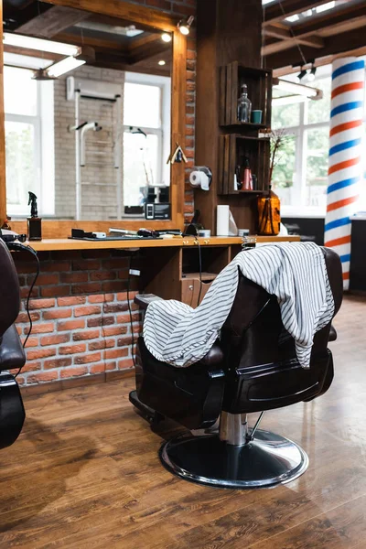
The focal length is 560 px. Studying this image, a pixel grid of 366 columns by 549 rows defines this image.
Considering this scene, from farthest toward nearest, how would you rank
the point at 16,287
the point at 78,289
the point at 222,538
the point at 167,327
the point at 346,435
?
1. the point at 78,289
2. the point at 346,435
3. the point at 167,327
4. the point at 222,538
5. the point at 16,287

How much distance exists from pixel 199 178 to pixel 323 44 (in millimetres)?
4214

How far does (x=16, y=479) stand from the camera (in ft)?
7.20

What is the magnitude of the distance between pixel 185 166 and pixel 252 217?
653mm

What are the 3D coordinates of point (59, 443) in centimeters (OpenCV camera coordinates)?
(-56, 76, 255)

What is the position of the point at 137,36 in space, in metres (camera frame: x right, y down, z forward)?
(-0.29, -1.54, 3.63)

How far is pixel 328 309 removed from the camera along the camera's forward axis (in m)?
2.07

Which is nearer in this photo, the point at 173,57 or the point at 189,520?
the point at 189,520

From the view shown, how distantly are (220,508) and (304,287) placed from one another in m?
0.84

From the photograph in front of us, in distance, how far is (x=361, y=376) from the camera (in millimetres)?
3680

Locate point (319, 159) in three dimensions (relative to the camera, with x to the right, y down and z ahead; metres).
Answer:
(2.27, -1.91, 9.36)

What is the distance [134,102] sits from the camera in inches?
146

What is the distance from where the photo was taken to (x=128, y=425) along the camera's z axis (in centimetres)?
278

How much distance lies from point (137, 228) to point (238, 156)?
0.92 metres

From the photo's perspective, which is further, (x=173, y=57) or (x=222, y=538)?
(x=173, y=57)

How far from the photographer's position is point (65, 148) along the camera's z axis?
388 cm

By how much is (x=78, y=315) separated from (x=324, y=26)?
4683mm

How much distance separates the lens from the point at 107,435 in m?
2.65

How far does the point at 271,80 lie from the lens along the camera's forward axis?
4.03m

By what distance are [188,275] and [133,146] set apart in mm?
956

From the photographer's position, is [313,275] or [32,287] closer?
[313,275]

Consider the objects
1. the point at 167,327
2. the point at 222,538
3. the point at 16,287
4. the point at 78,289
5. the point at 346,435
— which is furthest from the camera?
the point at 78,289

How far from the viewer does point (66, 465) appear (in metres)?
2.33
